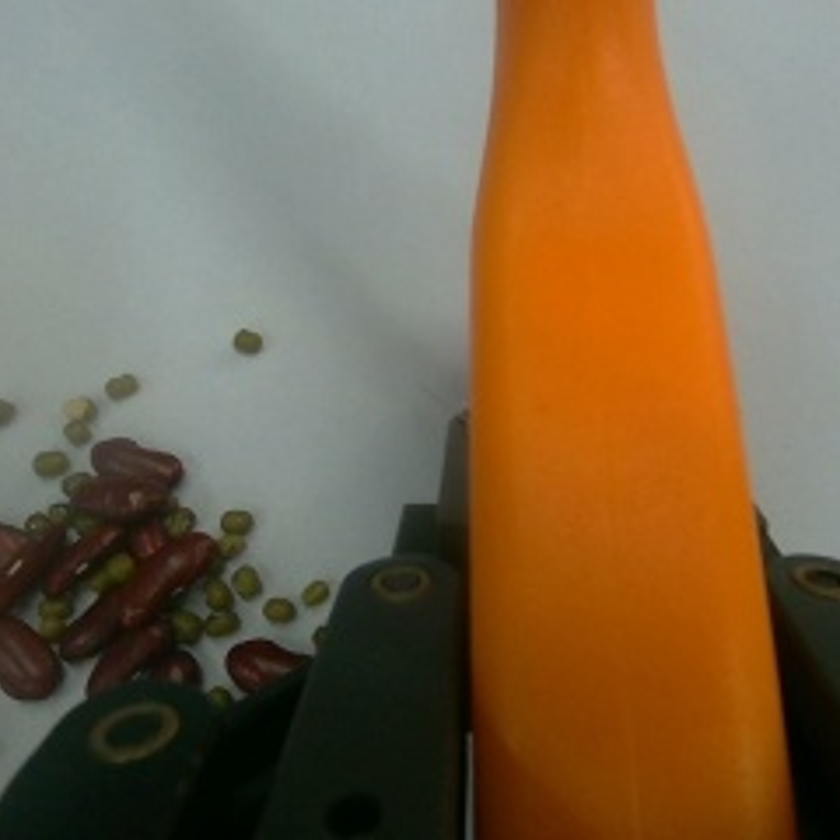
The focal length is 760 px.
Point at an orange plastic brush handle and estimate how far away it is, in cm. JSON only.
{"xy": [628, 677], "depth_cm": 6.4}
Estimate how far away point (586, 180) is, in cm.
8.0
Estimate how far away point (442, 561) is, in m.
0.082
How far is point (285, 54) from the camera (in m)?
0.162
